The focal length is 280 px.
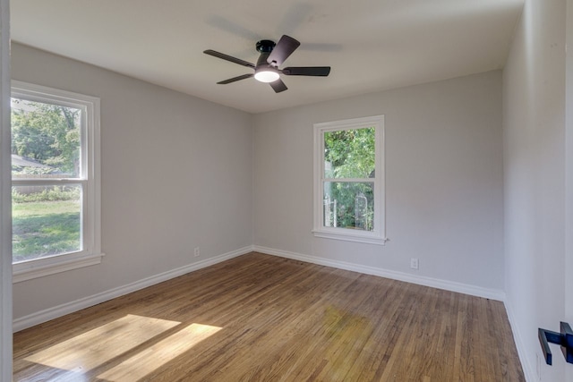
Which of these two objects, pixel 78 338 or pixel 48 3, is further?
pixel 78 338

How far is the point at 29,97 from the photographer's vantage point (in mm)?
2590

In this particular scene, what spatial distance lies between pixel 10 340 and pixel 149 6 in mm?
2263

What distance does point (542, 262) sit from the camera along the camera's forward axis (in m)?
1.53

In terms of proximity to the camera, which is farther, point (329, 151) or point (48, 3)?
point (329, 151)

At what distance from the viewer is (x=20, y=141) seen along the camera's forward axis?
2.53 metres

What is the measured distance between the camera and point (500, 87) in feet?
10.1

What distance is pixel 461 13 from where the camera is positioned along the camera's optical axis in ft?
6.86

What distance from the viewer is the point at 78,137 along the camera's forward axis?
294 centimetres

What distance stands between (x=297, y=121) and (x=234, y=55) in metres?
1.99

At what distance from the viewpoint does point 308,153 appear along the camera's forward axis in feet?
15.0

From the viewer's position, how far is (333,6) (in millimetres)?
2008

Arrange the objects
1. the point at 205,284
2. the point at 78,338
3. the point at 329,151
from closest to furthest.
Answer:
the point at 78,338, the point at 205,284, the point at 329,151

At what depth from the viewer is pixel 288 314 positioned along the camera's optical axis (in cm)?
285

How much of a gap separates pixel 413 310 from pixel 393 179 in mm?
1665

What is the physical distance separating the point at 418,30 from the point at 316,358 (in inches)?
109

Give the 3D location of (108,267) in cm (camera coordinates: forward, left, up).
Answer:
(316, 201, -87)

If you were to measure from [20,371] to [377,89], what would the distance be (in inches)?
177

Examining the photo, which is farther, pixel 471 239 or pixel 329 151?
pixel 329 151

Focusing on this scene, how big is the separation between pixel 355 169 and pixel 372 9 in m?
2.38

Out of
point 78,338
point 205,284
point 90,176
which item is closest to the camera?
point 78,338

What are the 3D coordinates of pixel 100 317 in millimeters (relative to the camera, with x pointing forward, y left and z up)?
(2766, 1841, -1251)

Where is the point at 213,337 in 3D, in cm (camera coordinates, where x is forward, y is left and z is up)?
(242, 63, -127)
